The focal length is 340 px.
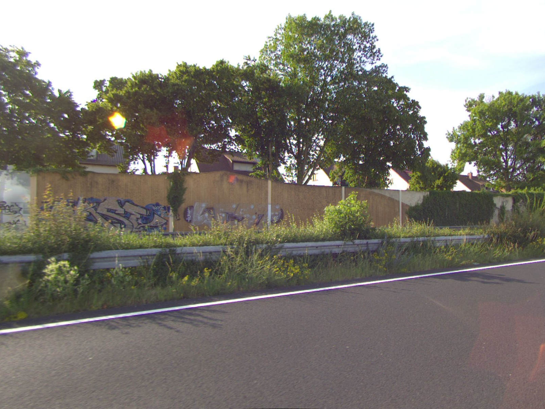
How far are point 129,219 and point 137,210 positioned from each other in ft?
1.91

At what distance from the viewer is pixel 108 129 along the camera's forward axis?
2225 cm

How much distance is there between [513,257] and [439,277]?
15.9 ft

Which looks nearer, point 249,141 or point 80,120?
point 80,120

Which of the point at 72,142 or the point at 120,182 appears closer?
the point at 120,182

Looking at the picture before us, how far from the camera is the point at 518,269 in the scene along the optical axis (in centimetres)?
805

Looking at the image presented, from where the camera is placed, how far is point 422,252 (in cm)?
964

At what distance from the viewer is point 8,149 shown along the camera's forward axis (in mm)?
18946

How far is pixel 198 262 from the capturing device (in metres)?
6.68

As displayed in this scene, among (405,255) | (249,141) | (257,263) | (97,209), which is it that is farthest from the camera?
(249,141)

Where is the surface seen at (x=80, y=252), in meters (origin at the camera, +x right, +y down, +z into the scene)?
(-3.21, 0.76, 5.73)

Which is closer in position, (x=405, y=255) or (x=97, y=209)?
(x=405, y=255)

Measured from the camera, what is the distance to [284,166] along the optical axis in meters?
32.1

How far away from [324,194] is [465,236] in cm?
1286

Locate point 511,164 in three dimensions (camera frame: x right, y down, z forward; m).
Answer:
(32.23, -5.13, 44.11)

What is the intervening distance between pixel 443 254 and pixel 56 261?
8.82 m

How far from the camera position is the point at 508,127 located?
1669 inches

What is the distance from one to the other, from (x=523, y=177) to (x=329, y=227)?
49489mm

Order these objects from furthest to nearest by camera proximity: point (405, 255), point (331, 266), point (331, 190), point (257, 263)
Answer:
point (331, 190)
point (405, 255)
point (331, 266)
point (257, 263)

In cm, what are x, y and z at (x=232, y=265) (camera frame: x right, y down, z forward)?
(-80, 118, 675)

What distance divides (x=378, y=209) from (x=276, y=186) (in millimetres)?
9203

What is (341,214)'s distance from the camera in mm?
8946

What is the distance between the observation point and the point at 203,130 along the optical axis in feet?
80.4
